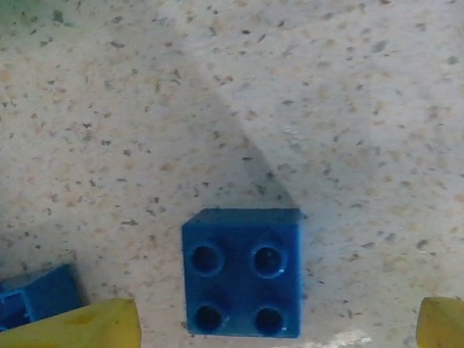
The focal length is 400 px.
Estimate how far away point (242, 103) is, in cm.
12.1
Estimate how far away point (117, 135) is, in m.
0.13
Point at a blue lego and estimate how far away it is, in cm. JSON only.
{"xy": [242, 252], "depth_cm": 10.6}
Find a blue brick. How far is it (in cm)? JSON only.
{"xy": [21, 299], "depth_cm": 11.5}
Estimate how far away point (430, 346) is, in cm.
8.7
